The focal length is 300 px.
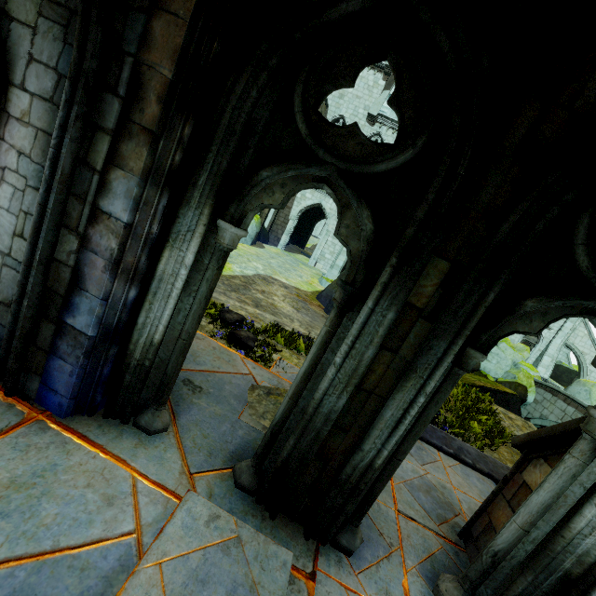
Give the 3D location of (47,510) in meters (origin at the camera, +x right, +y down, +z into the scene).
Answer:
(-1.72, 1.46, 2.05)

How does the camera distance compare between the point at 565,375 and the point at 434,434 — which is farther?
the point at 565,375

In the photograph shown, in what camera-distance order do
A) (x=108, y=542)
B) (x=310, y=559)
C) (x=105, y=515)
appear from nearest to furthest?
1. (x=108, y=542)
2. (x=105, y=515)
3. (x=310, y=559)

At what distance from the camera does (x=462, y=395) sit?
8086 millimetres

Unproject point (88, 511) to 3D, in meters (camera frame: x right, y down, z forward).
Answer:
(-1.51, 1.54, 2.15)

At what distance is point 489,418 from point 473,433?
3.47ft

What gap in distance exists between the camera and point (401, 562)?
2.95m

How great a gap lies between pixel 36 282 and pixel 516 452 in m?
9.32

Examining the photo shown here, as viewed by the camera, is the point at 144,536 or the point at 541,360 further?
the point at 541,360

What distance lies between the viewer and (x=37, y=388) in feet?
8.61

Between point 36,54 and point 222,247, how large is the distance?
1922 millimetres

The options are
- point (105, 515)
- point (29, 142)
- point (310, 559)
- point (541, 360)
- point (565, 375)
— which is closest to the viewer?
point (105, 515)

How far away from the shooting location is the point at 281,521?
108 inches

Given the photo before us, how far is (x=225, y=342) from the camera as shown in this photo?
5.78 m

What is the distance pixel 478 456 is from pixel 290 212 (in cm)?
2202

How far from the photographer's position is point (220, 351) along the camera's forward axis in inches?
196

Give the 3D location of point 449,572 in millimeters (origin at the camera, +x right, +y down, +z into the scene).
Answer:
(1577, 2858, 3105)

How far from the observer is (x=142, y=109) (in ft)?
6.81

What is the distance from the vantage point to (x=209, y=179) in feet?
7.77

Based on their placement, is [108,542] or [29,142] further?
[29,142]

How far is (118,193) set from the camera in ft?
7.27

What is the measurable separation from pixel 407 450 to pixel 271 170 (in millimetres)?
2593

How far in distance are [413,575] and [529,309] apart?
276 centimetres
